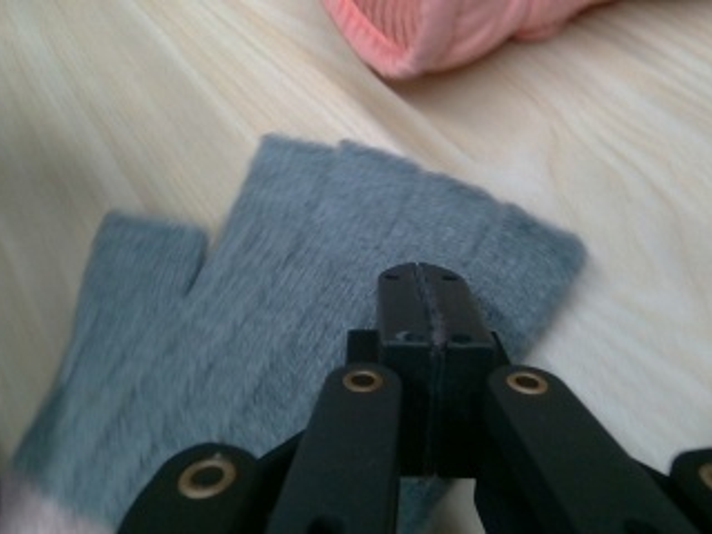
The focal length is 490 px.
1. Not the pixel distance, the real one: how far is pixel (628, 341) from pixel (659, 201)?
My estimate is 0.041m.
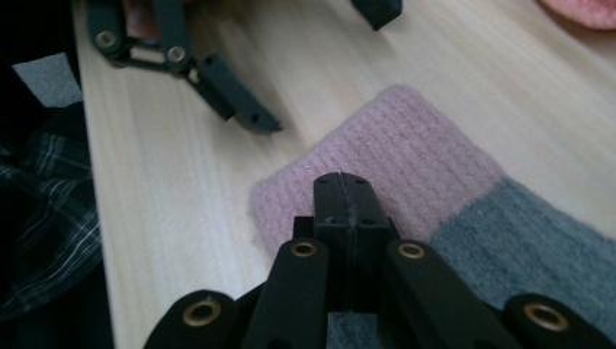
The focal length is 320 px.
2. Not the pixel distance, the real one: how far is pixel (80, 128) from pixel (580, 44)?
My estimate is 0.328m.
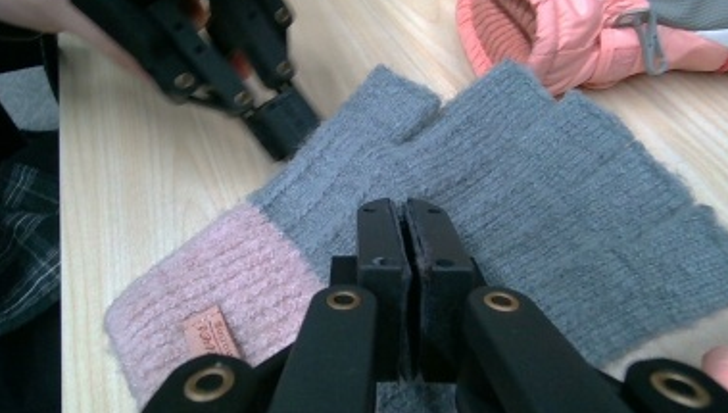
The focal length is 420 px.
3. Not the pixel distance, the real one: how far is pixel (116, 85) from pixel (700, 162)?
My estimate is 0.322m.
